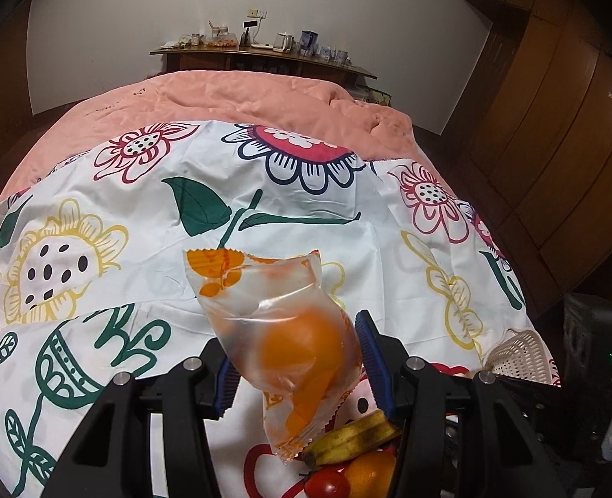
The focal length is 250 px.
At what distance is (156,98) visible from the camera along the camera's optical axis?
0.64 m

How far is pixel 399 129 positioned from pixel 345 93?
31.1 centimetres

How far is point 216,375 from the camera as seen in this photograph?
75 mm

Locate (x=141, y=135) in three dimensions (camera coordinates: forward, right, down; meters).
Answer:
(0.366, -0.312, -0.218)

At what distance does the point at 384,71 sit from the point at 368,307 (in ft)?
9.64

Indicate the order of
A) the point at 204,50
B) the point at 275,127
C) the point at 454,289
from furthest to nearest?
the point at 204,50 → the point at 275,127 → the point at 454,289

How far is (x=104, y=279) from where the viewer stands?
20.2cm

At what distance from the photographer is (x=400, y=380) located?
72mm

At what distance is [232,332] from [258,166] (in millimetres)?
271

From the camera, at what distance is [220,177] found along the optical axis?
30.9cm

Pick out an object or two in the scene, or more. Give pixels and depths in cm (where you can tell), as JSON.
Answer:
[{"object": "tomato", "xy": [327, 487]}, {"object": "flowered sheet", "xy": [207, 157], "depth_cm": 31.3}]

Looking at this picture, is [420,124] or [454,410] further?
[420,124]

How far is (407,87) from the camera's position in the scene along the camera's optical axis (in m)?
2.33

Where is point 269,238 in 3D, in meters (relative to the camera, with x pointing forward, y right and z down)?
(0.242, -0.035, -0.011)

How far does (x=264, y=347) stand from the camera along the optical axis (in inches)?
3.15

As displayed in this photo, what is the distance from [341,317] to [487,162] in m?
2.32

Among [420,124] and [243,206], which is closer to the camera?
[243,206]

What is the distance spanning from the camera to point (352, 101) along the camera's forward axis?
2.978 ft
